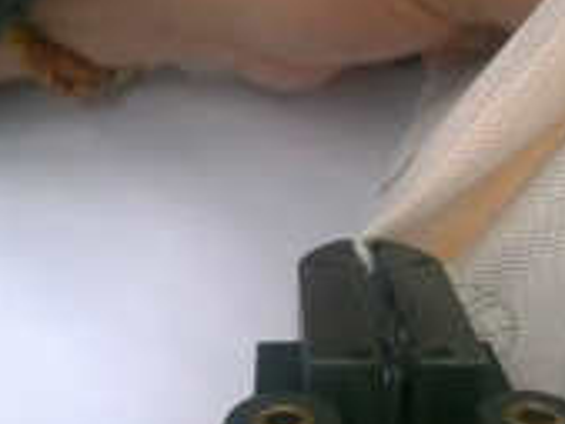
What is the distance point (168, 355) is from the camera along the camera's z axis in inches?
7.04

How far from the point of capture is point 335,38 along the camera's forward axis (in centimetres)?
15.9

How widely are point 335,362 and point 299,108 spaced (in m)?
0.146

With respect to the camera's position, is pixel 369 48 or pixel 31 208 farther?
pixel 31 208

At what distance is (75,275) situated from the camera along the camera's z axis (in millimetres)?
194

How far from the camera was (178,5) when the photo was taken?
0.173 m

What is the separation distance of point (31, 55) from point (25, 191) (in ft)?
0.126

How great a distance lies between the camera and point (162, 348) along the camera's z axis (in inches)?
7.07

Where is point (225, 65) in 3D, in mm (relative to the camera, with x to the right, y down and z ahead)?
(-15, -38, 190)

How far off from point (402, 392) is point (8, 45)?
16.4 centimetres

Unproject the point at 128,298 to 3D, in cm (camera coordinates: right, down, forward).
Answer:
(-4.0, 2.3, 18.9)

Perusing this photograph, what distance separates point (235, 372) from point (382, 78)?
102 mm

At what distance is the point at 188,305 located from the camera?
7.31 inches

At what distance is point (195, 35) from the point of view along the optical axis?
17.9 centimetres

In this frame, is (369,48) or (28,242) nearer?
(369,48)

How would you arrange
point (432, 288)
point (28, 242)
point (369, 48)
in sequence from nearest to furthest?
point (432, 288) < point (369, 48) < point (28, 242)

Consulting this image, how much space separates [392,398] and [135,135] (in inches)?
6.11

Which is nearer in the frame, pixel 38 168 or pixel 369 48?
pixel 369 48

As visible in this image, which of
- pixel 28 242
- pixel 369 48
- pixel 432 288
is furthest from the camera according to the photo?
pixel 28 242

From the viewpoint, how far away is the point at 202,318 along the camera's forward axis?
18.3 centimetres

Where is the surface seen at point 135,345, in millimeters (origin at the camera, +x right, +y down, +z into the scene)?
(-37, 34, 181)

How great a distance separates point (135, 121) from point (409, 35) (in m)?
0.099

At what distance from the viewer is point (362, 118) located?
0.703 ft
